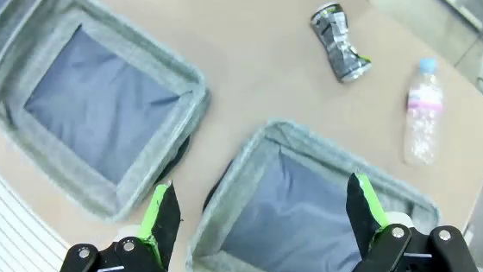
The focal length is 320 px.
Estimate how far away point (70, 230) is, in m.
0.38
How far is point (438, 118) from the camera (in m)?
0.42
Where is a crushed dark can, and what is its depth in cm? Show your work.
Position in the image: (329, 22)
Edge pixels: (320, 7), (357, 77)
Apparent size = √((357 - 320)² + (77 - 7)²) = 79 px
True size ≈ 11.4 cm
Distance from the camera = focal length × true size / apparent size = 320 × 11.4 / 79 = 46.2 cm
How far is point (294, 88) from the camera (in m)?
0.46
